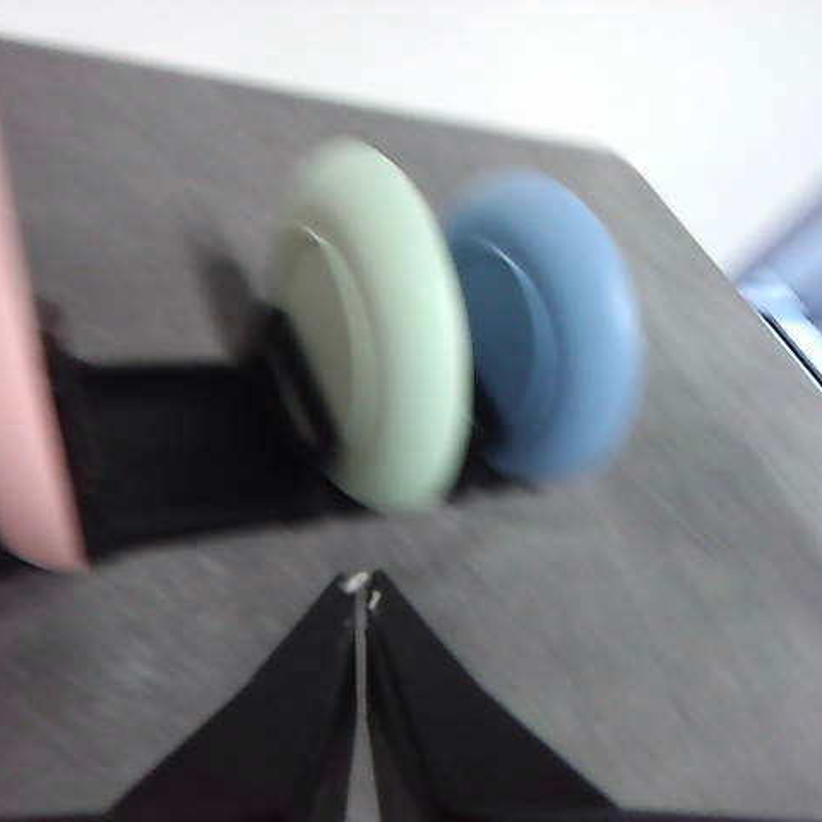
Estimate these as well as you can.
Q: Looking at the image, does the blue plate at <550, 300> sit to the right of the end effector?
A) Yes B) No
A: A
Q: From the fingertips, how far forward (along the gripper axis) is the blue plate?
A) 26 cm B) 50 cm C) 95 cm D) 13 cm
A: A
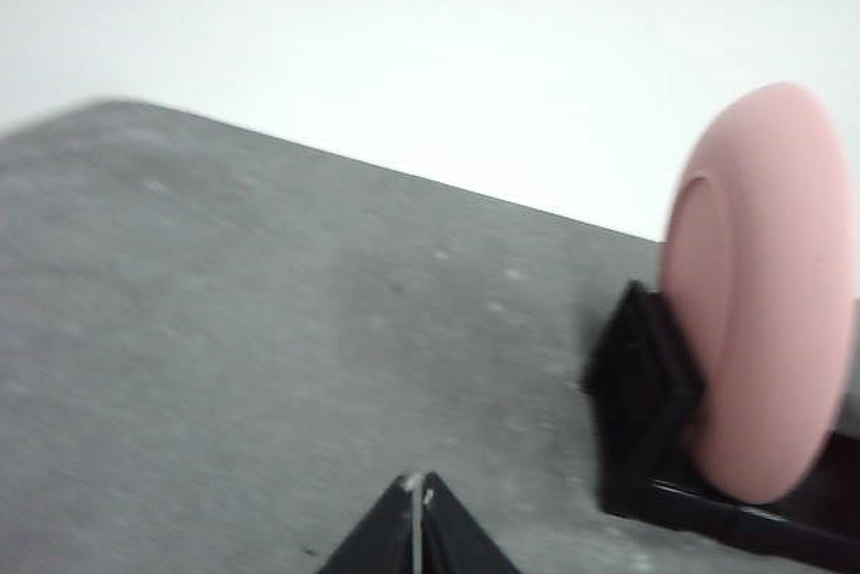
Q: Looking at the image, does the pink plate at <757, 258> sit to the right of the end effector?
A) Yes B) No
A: A
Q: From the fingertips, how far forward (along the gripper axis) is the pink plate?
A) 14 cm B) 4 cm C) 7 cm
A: A
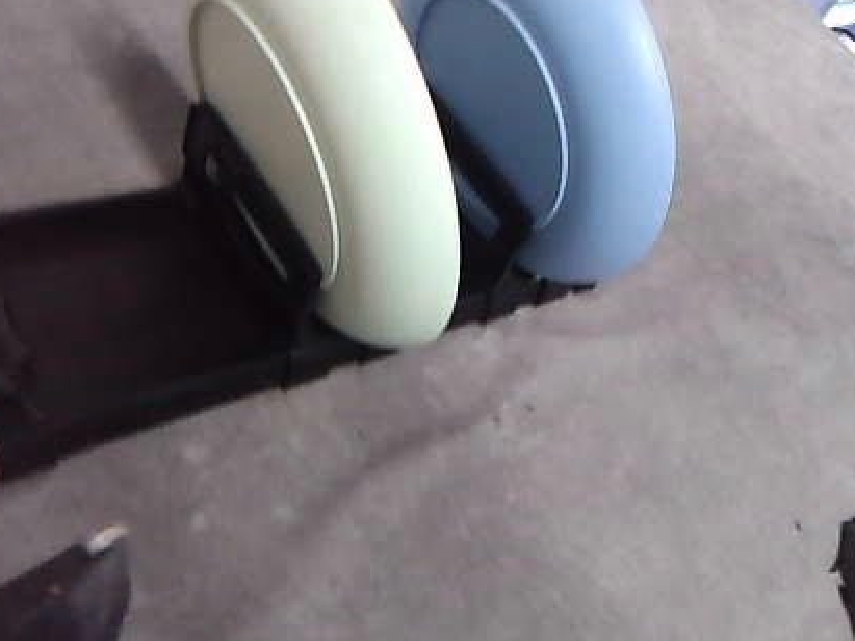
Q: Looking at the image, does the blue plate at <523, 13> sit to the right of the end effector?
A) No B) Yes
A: B
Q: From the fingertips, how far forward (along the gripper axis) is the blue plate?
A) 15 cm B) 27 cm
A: B
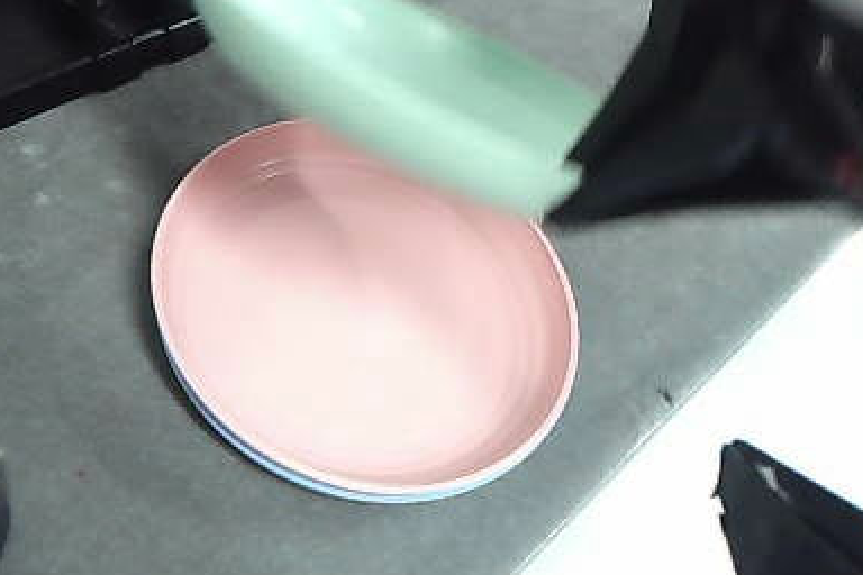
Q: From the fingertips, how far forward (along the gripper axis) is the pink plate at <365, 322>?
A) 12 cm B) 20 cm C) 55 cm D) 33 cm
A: D
